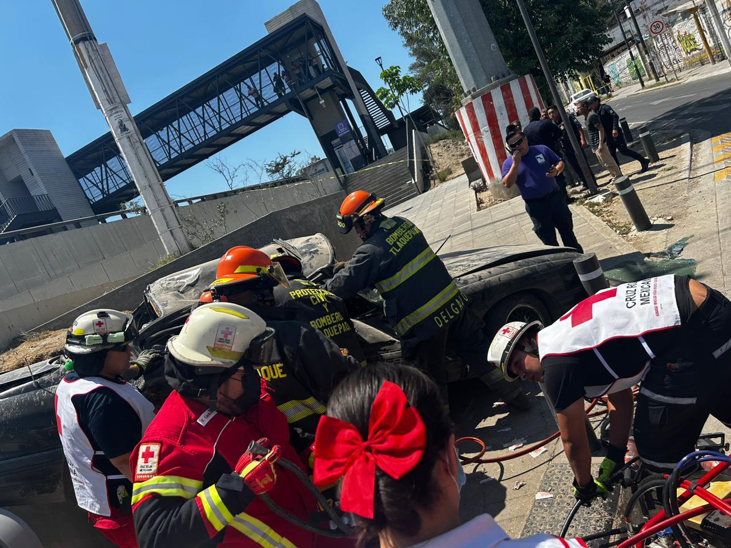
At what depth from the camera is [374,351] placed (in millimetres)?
4836

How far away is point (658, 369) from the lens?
7.96 feet

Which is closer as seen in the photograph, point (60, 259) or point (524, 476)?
point (524, 476)

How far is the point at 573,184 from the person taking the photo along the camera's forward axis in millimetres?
12469

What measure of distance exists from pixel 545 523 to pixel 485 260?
8.35ft

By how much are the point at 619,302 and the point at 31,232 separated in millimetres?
14701

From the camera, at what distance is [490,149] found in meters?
13.1

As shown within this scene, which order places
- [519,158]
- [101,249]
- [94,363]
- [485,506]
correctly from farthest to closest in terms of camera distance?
[101,249] → [519,158] → [485,506] → [94,363]

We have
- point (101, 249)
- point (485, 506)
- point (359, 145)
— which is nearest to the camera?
point (485, 506)

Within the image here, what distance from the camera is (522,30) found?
14.9m

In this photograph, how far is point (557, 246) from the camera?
19.2ft

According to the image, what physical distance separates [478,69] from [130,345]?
1142 cm

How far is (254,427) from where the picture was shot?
242 centimetres

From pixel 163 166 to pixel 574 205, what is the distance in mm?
28150

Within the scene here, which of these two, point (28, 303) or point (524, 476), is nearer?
point (524, 476)

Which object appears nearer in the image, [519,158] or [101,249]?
[519,158]

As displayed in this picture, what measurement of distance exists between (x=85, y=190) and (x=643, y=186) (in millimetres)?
30948

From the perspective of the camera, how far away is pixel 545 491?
350cm

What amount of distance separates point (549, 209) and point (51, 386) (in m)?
5.30

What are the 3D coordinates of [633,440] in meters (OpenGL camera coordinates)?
(1.28, -0.80, -2.89)

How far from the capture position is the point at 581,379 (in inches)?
94.8

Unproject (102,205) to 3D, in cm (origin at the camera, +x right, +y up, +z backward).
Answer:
(-1473, 385, -3378)

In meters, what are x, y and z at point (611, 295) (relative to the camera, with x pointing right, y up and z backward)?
(1.01, -0.09, -2.46)
